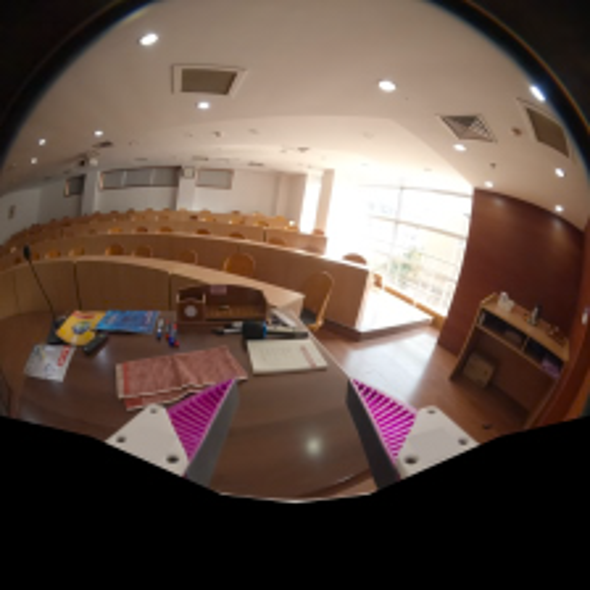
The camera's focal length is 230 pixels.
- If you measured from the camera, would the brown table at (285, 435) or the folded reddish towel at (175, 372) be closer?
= brown table
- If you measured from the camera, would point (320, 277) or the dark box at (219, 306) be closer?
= dark box at (219, 306)
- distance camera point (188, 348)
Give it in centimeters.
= 73.6
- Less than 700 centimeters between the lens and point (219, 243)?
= Yes.
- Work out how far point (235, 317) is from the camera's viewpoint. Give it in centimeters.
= 96.6
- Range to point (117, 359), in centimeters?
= 56.9
